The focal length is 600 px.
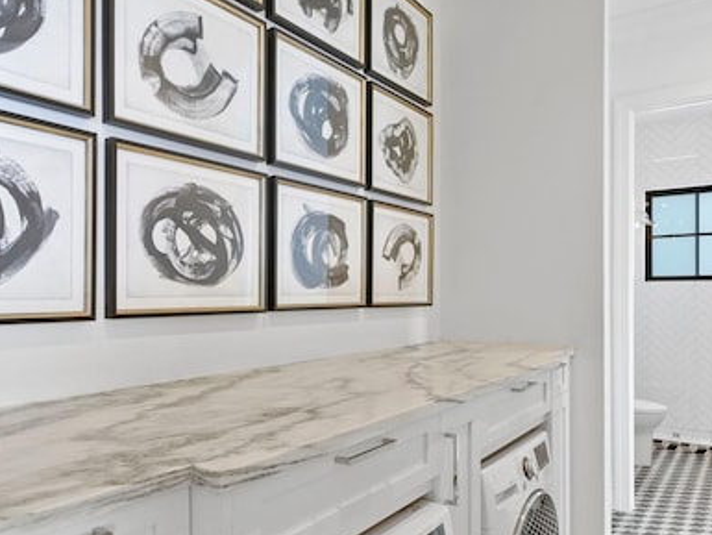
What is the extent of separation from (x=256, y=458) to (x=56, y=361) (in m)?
0.64

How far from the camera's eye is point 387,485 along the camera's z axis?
117cm

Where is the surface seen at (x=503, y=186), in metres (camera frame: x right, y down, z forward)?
(0.63, -0.34, 2.56)

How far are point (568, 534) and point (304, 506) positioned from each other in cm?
176

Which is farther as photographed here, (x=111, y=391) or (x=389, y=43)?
(x=389, y=43)

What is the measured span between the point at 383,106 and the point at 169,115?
1.05 metres

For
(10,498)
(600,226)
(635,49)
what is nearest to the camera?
(10,498)

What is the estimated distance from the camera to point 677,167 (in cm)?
463

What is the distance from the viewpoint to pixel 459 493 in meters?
1.39

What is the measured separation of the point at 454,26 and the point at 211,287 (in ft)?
5.88

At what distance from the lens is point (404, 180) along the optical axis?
96.4 inches

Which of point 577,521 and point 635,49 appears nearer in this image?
point 577,521

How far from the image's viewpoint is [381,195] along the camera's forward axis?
2.34 metres

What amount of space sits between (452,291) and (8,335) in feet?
6.20

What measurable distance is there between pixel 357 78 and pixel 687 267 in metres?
3.53

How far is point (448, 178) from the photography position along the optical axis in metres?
2.72

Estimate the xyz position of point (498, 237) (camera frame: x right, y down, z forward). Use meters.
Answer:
(0.61, -0.12, 2.57)

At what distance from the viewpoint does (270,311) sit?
1.81 meters

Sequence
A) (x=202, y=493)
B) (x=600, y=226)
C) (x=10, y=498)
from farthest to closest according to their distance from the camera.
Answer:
(x=600, y=226), (x=202, y=493), (x=10, y=498)

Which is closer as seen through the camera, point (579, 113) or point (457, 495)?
point (457, 495)

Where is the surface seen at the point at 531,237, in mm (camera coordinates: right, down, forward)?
(724, -120, 2486)

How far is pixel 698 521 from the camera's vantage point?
3.00 m

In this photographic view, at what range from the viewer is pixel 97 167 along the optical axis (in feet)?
4.37
